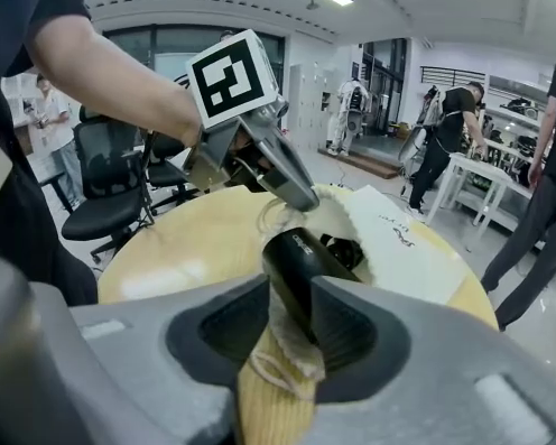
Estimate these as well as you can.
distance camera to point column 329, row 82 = 277 centimetres
